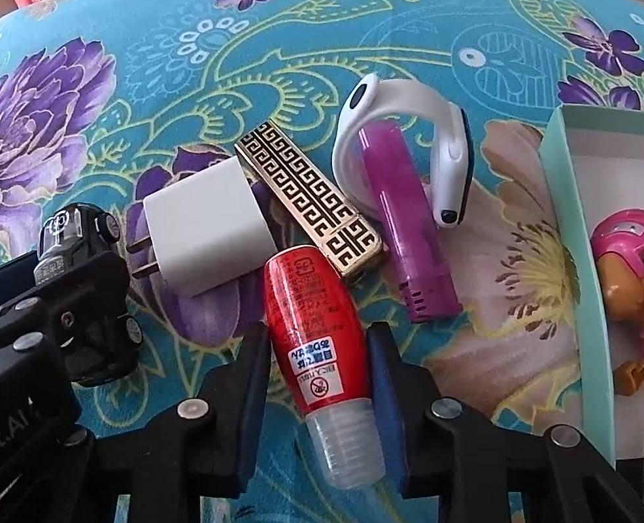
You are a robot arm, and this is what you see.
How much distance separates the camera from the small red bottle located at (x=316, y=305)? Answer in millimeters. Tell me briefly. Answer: Its depth is about 118 millimeters.
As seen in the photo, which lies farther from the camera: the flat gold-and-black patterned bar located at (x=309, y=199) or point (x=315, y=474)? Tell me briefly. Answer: The flat gold-and-black patterned bar located at (x=309, y=199) is the farther one.
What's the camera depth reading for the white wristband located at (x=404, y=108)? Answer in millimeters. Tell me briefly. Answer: The white wristband located at (x=404, y=108) sits about 115 millimeters away.
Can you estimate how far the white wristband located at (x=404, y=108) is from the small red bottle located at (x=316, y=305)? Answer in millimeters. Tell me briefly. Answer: About 66 millimeters.
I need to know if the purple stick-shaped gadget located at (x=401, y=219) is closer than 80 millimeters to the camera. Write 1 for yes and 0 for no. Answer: 0
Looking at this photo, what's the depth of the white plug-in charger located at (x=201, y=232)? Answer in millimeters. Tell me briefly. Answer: Estimated at 138 millimeters.
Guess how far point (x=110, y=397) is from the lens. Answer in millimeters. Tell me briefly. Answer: Approximately 137 millimeters.
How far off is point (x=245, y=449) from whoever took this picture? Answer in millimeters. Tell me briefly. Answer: Looks like 76 millimeters.
